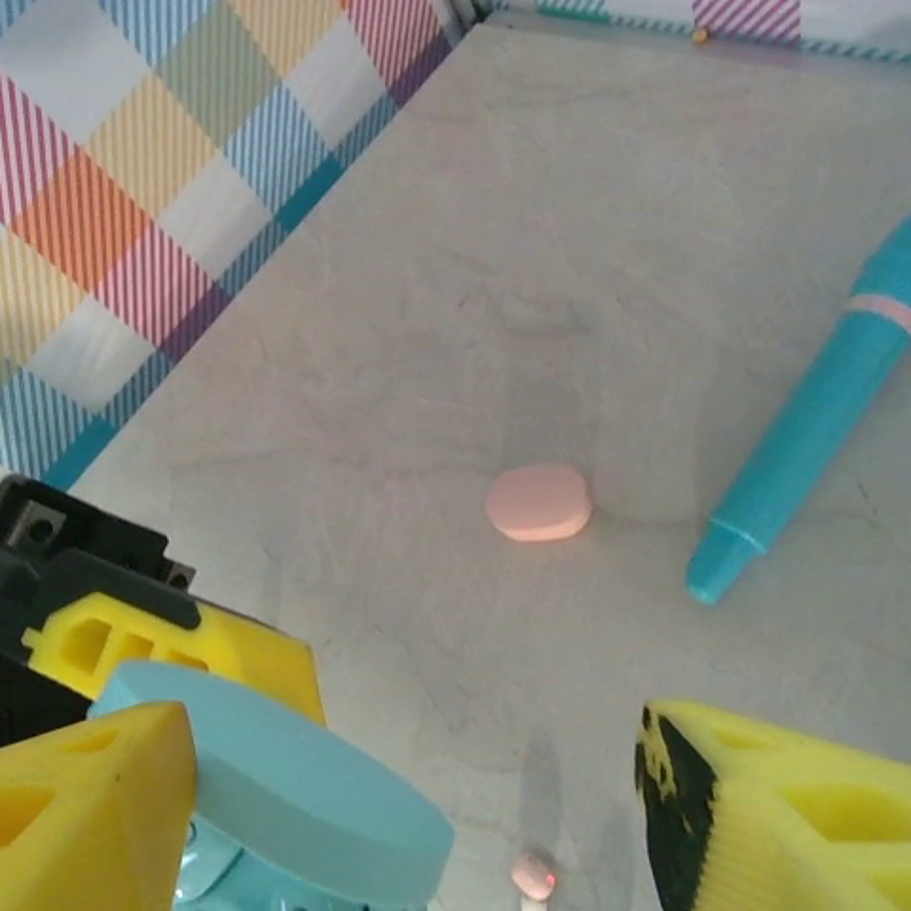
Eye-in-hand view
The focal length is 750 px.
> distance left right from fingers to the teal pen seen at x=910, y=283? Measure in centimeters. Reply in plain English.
In the left-right direction, the teal pen seen at x=910, y=283 is displaced from the claw by 24.9 cm to the right.
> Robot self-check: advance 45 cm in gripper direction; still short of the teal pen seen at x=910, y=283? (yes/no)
no
